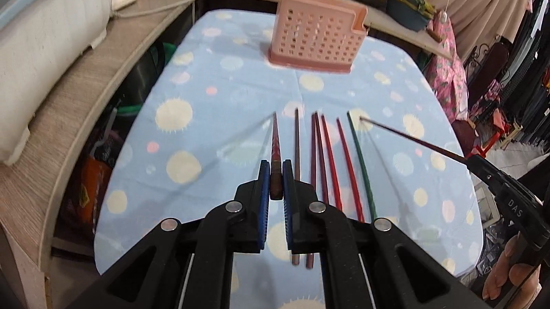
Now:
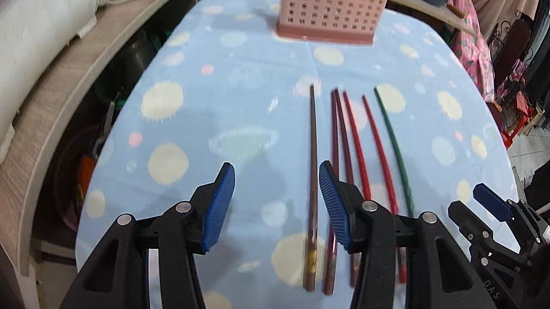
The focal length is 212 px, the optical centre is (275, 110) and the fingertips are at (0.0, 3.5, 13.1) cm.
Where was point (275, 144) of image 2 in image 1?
[267, 156]
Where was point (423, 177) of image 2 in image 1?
[383, 186]
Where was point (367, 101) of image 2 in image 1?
[340, 123]
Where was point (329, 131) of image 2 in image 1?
[309, 147]
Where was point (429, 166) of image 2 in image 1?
[389, 176]
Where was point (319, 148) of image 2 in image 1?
[301, 160]
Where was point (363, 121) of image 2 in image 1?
[336, 140]
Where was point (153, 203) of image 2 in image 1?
[171, 199]
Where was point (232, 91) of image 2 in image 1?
[233, 110]
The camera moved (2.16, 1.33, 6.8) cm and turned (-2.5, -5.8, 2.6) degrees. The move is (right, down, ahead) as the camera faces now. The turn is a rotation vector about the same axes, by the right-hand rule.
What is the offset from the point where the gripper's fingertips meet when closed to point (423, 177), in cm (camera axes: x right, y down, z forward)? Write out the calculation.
In image 1: (383, 186)
Lens distortion: too large to triangulate
Estimated depth ≈ 20.1 cm
Right of the camera ≈ 17.8 cm
Down from the camera ≈ 8.1 cm
From the fingertips = (right, down, depth) − fingertips = (17.8, 8.1, 20.1) − (0.0, 3.5, 13.1) = (17.8, 4.6, 7.0) cm
Between the fingers? no
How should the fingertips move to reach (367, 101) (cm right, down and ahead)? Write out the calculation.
In image 1: (340, 123)
Lens distortion: small
With the camera's turn undone = (340, 123) rotated by (2.5, 5.8, -2.6) degrees = (365, 110)
Shift in y = 110 − 101 = 9 px, too small to triangulate
Estimated depth ≈ 26.6 cm
Right of the camera ≈ 12.3 cm
Down from the camera ≈ -1.2 cm
From the fingertips = (right, down, depth) − fingertips = (12.3, -1.2, 26.6) − (0.0, 3.5, 13.1) = (12.3, -4.7, 13.5) cm
Between the fingers? no
